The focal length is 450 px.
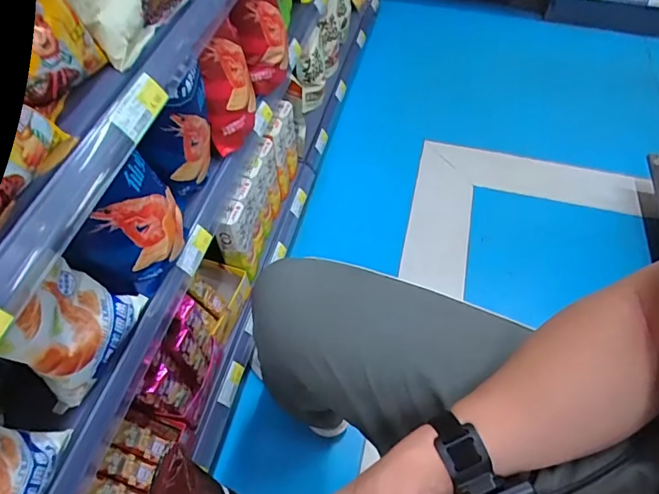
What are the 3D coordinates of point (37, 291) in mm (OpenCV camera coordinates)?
(-296, 45, 462)

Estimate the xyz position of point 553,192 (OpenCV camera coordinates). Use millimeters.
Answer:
(702, -171, 1429)

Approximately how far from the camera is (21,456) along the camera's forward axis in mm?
454

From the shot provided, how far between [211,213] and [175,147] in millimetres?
196

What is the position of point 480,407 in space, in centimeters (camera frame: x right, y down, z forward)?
(12.4, 13.1, 37.3)

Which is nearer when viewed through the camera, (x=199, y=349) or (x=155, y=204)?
(x=155, y=204)

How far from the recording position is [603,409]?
36.7 centimetres

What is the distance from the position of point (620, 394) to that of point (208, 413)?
0.690 m

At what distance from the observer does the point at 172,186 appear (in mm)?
702

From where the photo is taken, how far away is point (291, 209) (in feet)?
3.805

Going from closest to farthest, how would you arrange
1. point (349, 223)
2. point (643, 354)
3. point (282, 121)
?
point (643, 354), point (282, 121), point (349, 223)

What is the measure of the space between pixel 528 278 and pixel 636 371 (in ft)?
4.112

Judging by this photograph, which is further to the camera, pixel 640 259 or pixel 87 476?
pixel 640 259

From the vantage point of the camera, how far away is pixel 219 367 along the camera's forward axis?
0.866 m

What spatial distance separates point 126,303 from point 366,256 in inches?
64.04

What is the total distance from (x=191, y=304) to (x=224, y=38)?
16.83 inches

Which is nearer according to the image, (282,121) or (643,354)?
(643,354)

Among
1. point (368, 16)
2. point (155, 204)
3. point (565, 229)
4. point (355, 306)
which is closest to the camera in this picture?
point (355, 306)

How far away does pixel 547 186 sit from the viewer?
4.670 feet

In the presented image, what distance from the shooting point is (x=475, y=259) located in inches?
59.78

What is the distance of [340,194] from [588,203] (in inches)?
36.08

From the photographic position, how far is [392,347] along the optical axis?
47.6 cm

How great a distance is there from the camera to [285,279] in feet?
1.814
